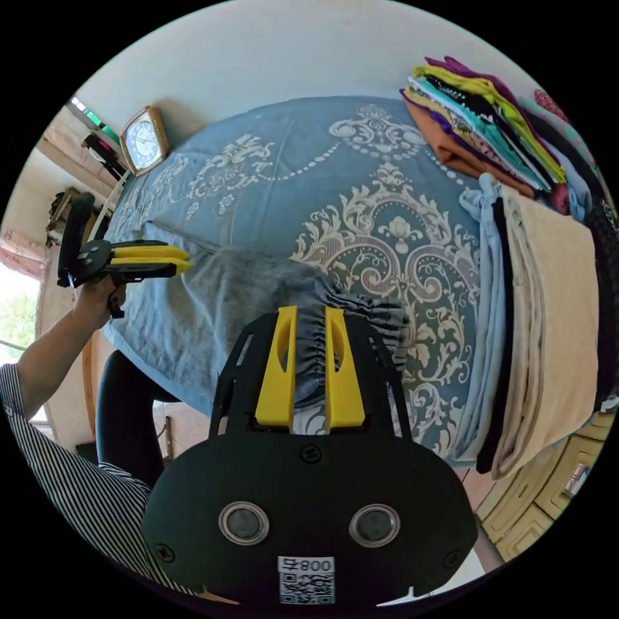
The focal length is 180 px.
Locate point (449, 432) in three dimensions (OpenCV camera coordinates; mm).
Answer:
(201, 171, 182)

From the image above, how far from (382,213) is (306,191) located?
0.498 ft

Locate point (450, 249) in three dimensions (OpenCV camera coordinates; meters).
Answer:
(0.224, -0.104, 0.231)

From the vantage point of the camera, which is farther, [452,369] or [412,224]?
[412,224]

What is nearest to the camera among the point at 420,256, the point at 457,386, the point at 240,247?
the point at 457,386

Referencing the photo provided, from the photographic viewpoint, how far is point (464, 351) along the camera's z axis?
204mm

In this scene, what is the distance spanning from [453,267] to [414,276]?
0.241 feet

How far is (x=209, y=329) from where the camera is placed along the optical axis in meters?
0.27

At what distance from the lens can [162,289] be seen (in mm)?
320

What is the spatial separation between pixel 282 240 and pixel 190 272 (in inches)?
7.34

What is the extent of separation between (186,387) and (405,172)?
1.981 ft

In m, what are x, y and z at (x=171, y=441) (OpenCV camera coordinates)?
(-1.067, 0.965, 0.917)

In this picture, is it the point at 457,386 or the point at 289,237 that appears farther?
the point at 289,237

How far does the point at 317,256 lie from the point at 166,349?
33.5 centimetres

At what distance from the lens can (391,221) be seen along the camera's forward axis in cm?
26.0

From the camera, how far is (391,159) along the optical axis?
284 millimetres

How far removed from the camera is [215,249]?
0.31 m

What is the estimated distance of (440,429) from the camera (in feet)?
0.61

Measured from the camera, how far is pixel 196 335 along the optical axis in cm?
27.5

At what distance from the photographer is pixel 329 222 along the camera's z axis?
0.28 meters

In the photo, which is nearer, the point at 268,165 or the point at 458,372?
the point at 458,372

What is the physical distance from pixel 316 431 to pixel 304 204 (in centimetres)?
37.3

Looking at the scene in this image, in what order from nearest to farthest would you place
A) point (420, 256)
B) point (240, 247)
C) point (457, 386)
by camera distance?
point (457, 386) → point (420, 256) → point (240, 247)
